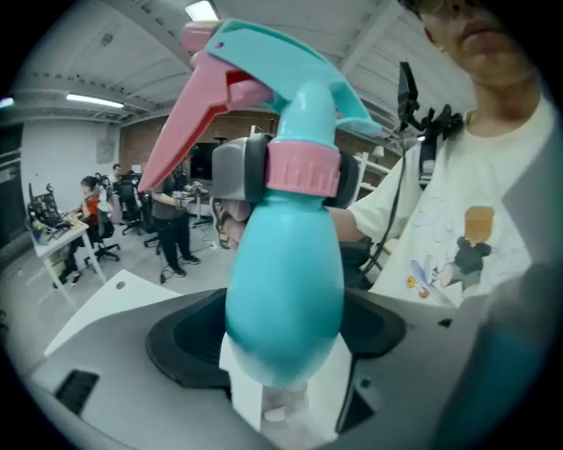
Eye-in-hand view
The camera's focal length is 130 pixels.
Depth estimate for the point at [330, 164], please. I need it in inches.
Approx. 2.2 inches.
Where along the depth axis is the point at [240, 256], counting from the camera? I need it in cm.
Approx. 6.5 centimeters.
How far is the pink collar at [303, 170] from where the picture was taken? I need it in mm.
Approx. 54 millimeters.
